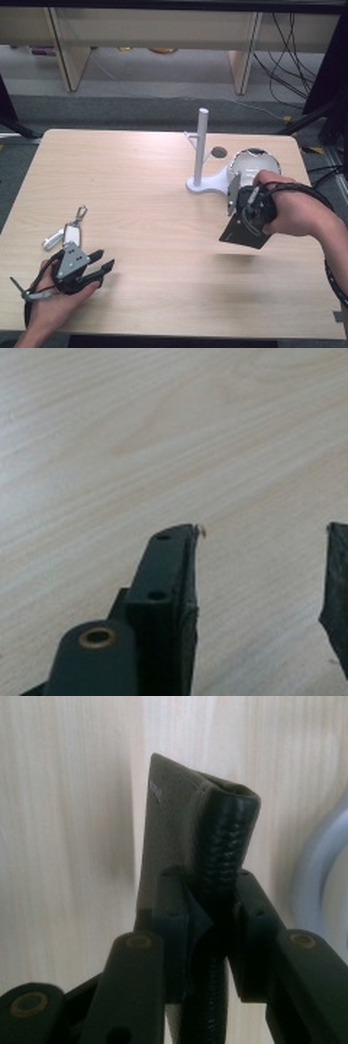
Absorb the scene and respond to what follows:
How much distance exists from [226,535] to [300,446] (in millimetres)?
55

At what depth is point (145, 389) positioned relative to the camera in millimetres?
220

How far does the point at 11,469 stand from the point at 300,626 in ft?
0.42

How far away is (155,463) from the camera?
0.18m

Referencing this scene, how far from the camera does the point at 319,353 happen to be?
0.23 m

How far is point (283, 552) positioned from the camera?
0.487 feet

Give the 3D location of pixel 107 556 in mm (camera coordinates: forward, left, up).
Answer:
(155, 21, -12)

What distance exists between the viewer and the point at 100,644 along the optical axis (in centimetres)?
7.0

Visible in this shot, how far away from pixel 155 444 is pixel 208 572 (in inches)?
2.70

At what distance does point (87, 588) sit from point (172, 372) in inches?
5.01

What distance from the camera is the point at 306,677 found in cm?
12.1

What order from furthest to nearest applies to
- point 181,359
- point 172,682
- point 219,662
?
point 181,359 > point 219,662 > point 172,682

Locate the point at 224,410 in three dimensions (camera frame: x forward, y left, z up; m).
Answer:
(0.203, -0.023, 0.049)

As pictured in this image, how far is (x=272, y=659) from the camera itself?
12.6 cm

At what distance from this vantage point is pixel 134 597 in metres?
0.08

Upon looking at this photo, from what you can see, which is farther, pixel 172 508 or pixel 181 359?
pixel 181 359

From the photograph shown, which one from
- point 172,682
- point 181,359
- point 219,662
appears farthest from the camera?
point 181,359

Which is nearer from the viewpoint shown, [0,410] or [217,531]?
[217,531]

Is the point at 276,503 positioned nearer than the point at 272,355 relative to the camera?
Yes

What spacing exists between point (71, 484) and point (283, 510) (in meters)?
0.08

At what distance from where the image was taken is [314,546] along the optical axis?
149mm

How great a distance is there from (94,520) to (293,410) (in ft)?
0.33

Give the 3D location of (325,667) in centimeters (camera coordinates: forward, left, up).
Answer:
(12.3, -4.2, -4.0)
